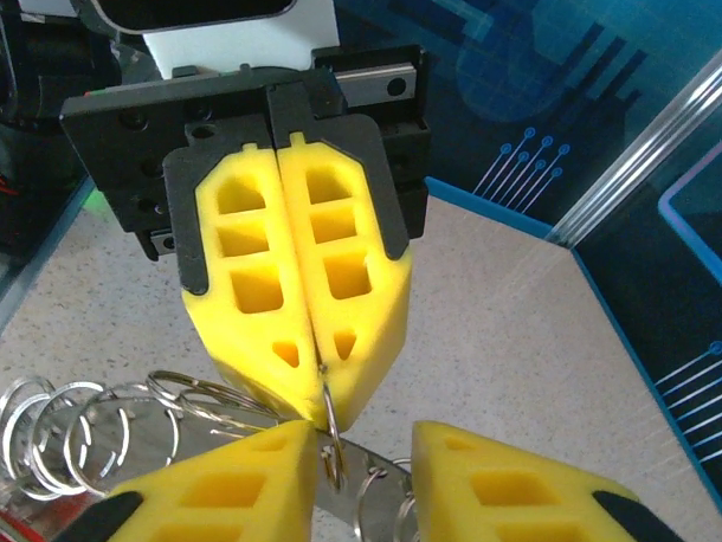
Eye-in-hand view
Input: What's the distance from my viewpoint to point (111, 385)? No need to be exact.
Output: 31 centimetres.
Input: What's the distance between point (111, 385) and point (109, 192)? No need to be exact.
Output: 23 centimetres.
Input: Which one's further back, point (285, 415) or point (690, 163)?
Output: Point (690, 163).
